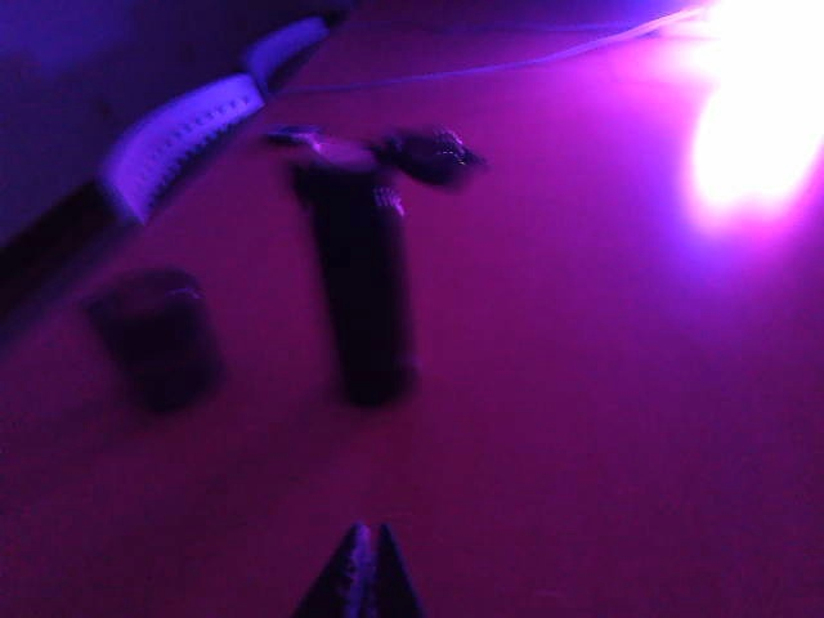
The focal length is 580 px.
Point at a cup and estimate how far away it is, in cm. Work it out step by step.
Location: (161, 334)
Edges: (128, 277), (198, 395)
Span in the image = sqrt((198 - 128)**2 + (395 - 277)**2) = 137 px
Real span ~ 11.5 cm
Depth = focal length * real span / span in the image = 580 * 11.5 / 137 = 48.7 cm
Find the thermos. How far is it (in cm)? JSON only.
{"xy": [363, 289], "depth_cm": 40.6}
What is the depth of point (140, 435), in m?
0.482
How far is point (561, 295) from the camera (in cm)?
56.3
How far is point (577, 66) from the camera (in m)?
1.186
